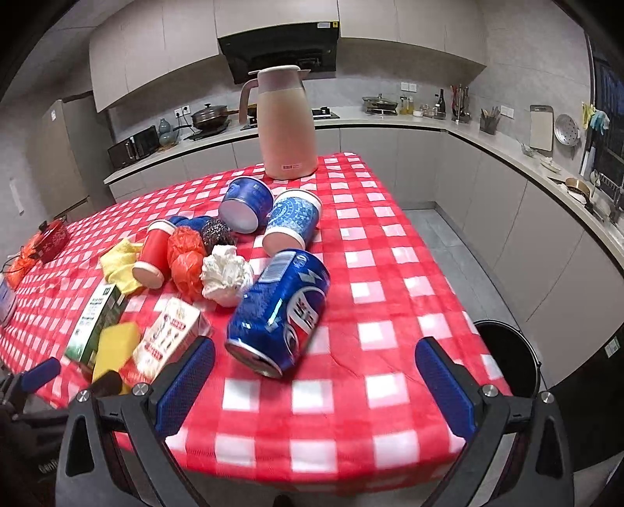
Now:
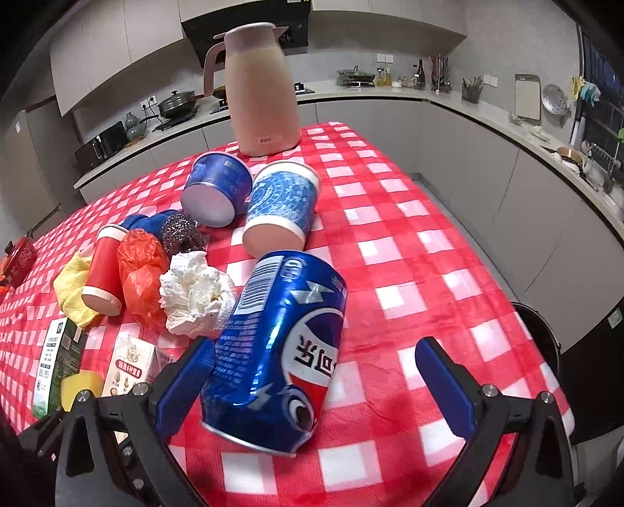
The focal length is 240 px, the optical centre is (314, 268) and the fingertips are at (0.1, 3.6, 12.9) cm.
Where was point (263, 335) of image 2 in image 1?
[278, 293]
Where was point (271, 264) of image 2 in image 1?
[286, 255]
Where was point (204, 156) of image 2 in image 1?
[238, 178]
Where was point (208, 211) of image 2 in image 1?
[238, 220]
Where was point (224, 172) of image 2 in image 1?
[252, 192]
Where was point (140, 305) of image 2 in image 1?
[187, 276]
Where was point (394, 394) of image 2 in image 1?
[351, 352]
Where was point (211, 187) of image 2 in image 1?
[243, 202]
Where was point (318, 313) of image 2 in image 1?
[311, 289]
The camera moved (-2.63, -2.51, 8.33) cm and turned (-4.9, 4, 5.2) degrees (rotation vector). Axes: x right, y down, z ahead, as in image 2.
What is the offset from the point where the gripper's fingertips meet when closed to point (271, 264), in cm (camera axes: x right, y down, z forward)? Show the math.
In image 1: (286, 255)
Lens distortion: small
Corrected for the turn = (286, 255) rotated by (4.9, -4, -5.2) degrees = (267, 237)
Disparity in y = 237 − 264 = -27 px
Pixels from centre = 237 − 268 = -31 px
Depth = (focal length × move down − pixels from centre × move ahead) ÷ disparity = (240 × (-2.51) − (-31) × 8.33) ÷ (-27) = (-602.4 − (-258.23)) ÷ (-27) = -344.17 ÷ (-27) = 12.7 cm
Right of the camera = (x − centre x) × depth ÷ focal length = (271 − 314) × 12.7 ÷ 240 = -2.3 cm
Down from the camera = (y − centre y) × depth ÷ focal length = (264 − 268) × 12.7 ÷ 240 = -0.2 cm
Offset = (right, down, depth) − fingertips = (-2.3, -0.2, 12.7) − (0.1, 3.6, 12.9) = (-2.4, -3.8, -0.2) cm
Would the fingertips close on that exact spot? no
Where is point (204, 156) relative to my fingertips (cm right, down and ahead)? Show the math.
In image 1: (238, 178)
Lens distortion: too large to triangulate
Depth ≈ 23.1 cm
Right of the camera ≈ -12.5 cm
Down from the camera ≈ -12.8 cm
Offset = (right, down, depth) − fingertips = (-12.5, -12.8, 23.1) − (0.1, 3.6, 12.9) = (-12.6, -16.4, 10.2) cm
Would the fingertips close on that exact spot? no
